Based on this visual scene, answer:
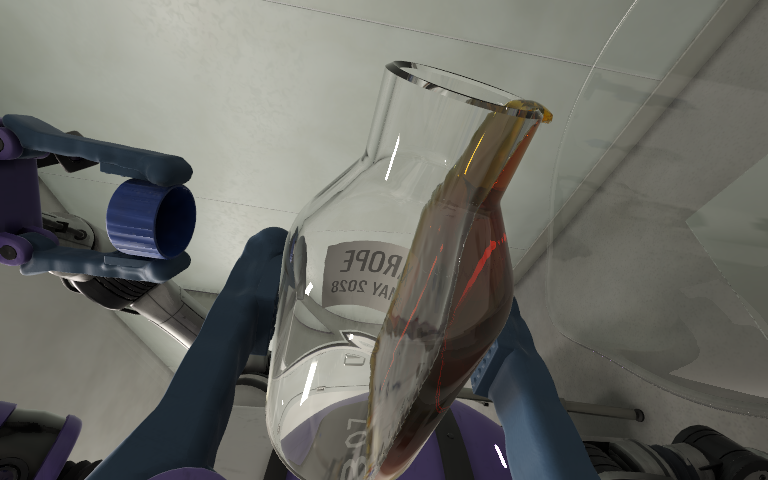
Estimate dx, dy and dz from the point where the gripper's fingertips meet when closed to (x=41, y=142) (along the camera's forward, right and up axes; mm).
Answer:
(54, -191, 73)

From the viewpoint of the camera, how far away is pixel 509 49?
1223 millimetres

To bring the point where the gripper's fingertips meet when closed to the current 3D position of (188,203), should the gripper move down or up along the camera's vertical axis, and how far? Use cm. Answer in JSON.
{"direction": "up", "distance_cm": 4.3}

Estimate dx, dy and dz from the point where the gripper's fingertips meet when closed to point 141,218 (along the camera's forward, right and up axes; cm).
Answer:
(5.2, -13.3, 3.0)

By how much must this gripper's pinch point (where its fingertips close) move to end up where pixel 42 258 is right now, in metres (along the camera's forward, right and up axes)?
(0.071, -0.208, 0.007)

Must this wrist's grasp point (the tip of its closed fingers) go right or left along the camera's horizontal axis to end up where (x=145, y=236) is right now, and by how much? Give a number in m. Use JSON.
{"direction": "left", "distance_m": 0.132}

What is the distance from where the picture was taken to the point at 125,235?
0.189m

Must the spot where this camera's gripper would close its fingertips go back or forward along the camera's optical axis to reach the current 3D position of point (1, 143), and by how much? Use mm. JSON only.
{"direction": "forward", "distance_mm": 51}

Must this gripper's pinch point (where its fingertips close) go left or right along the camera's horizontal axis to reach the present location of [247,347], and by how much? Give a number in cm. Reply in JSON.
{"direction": "left", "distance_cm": 3.5}

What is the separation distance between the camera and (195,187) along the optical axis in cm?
186.5

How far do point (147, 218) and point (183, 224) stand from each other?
0.046 meters

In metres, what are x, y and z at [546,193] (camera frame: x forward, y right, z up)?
(1.716, 0.829, 0.237)

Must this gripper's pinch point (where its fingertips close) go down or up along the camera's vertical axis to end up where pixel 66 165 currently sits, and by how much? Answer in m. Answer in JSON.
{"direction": "up", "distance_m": 0.077}

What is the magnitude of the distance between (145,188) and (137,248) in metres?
0.035

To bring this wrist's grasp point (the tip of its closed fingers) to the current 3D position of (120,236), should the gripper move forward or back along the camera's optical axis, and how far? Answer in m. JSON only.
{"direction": "forward", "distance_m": 0.055}

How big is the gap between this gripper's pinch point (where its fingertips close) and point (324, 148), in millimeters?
1566

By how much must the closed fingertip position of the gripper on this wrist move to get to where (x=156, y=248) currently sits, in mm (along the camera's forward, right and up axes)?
(59, -130, 13)

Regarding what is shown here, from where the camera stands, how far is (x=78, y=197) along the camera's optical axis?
199.8 cm

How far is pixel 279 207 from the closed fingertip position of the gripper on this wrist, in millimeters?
1912
